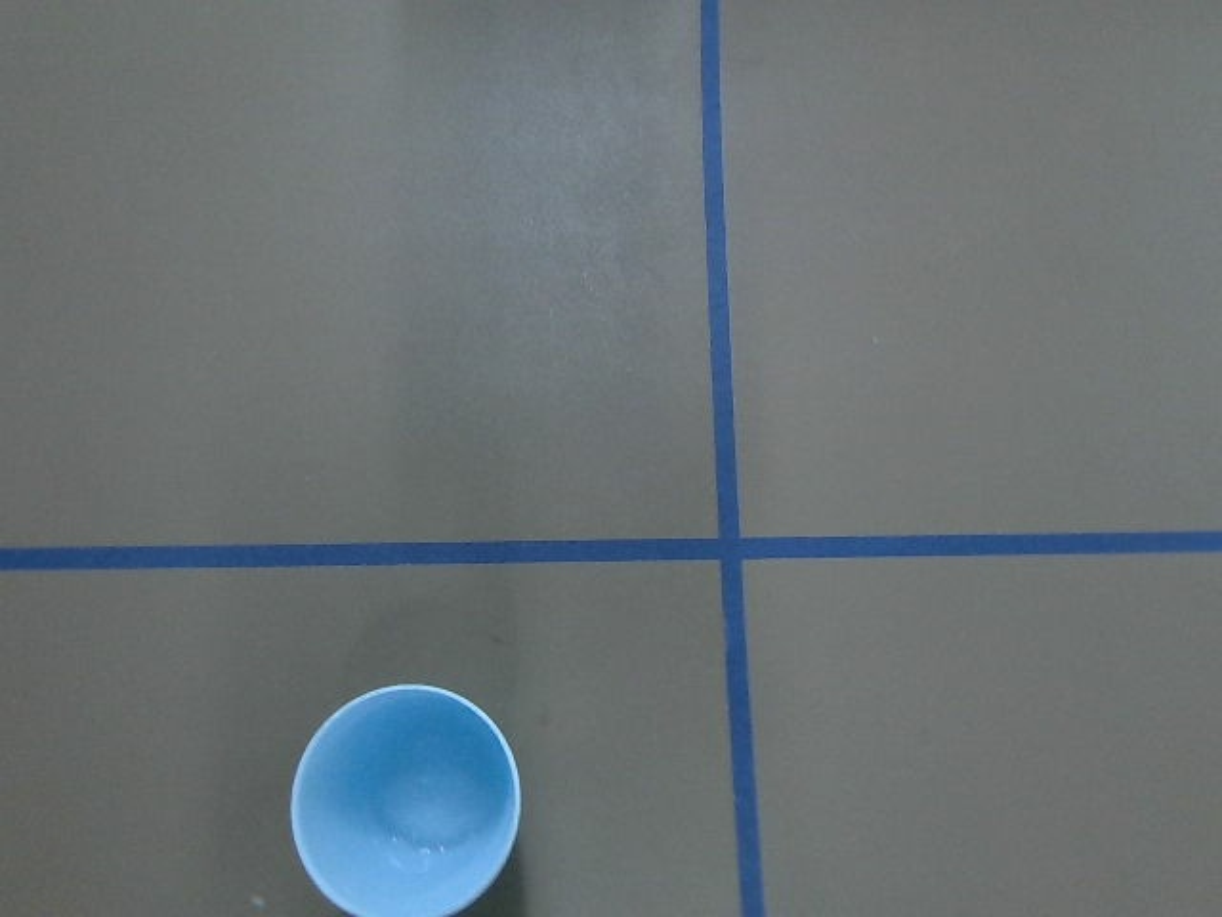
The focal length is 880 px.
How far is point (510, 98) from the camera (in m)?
0.44
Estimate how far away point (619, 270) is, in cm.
41.2
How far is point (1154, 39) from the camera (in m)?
0.46
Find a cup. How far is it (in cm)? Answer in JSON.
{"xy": [405, 788], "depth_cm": 32.7}
